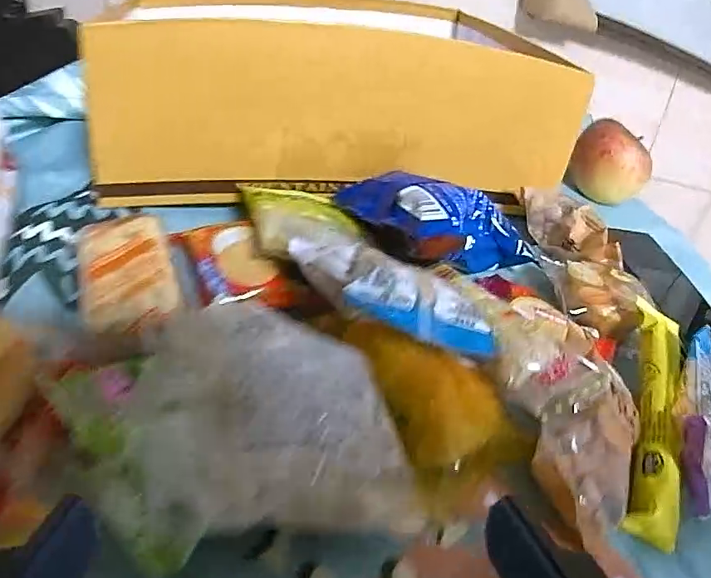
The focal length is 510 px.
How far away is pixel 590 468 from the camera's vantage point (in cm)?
17.5

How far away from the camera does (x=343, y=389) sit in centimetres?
15.9

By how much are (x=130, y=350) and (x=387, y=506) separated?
0.12 meters

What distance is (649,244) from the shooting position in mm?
378

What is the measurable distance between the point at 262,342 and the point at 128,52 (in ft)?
0.62

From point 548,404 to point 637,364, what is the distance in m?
0.12

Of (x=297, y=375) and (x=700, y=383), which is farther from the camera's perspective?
(x=700, y=383)

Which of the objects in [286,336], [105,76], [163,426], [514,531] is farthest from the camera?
[105,76]

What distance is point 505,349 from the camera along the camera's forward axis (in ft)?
0.67

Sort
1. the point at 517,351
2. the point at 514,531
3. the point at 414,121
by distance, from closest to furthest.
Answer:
1. the point at 514,531
2. the point at 517,351
3. the point at 414,121

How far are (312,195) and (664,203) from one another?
804 millimetres

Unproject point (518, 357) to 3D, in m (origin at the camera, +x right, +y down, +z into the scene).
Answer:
(0.067, 0.026, 0.201)

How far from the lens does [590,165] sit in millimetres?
415

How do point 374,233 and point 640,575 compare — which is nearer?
point 640,575

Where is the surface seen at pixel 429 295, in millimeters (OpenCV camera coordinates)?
(29, 2, 200)

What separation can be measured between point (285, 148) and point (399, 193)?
0.08m

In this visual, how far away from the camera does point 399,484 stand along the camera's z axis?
161 millimetres

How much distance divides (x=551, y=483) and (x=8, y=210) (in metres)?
0.31

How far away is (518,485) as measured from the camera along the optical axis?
20.0 cm

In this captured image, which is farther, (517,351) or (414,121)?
(414,121)

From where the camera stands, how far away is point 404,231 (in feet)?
0.83

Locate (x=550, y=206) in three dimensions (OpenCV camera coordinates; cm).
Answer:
(13.3, -5.9, 33.0)

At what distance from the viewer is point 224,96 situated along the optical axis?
0.881 ft
